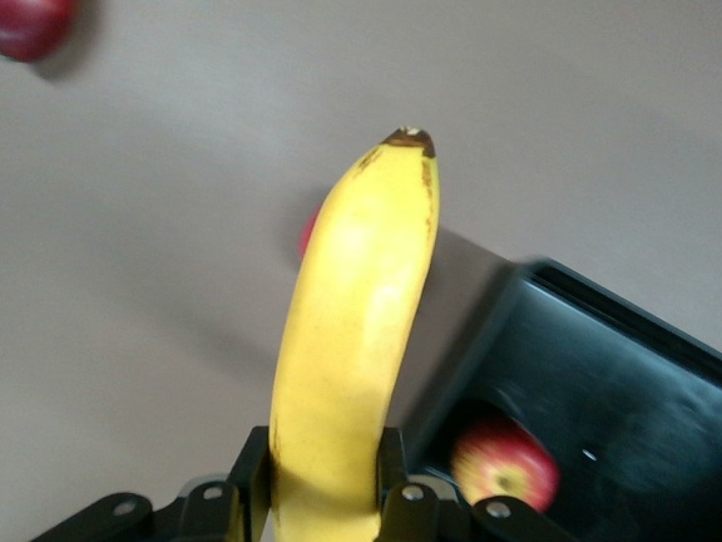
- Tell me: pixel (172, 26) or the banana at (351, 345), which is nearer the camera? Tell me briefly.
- The banana at (351, 345) is nearer the lens.
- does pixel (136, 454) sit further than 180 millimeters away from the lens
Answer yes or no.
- yes
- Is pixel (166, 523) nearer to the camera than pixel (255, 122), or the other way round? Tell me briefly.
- It looks like pixel (166, 523) is nearer.
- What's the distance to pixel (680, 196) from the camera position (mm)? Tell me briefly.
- Roughly 381 millimeters from the viewpoint.
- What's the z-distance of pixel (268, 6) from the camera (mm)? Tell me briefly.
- Looks like 386 millimeters.
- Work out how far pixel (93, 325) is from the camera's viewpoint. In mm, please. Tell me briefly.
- 424 millimeters or so.
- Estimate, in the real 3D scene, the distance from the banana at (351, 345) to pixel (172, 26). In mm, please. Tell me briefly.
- ~371 millimeters
